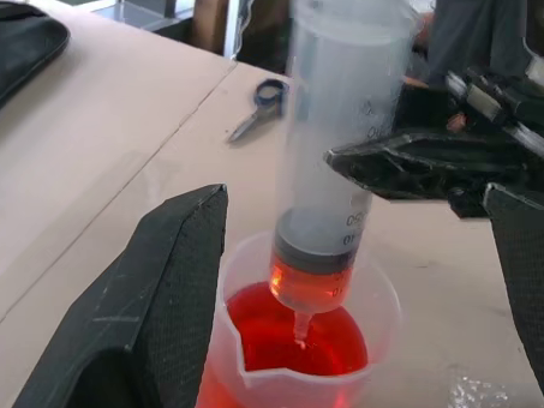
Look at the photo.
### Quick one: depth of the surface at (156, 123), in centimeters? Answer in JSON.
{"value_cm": 46.5}

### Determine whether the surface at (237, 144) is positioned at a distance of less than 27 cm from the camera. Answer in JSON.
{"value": false}

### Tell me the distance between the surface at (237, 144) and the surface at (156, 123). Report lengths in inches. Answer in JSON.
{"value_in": 3.1}

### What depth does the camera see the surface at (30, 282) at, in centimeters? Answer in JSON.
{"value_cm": 31.2}

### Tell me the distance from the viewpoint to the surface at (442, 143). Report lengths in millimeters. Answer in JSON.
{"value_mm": 166}

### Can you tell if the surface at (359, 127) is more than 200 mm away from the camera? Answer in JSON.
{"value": false}

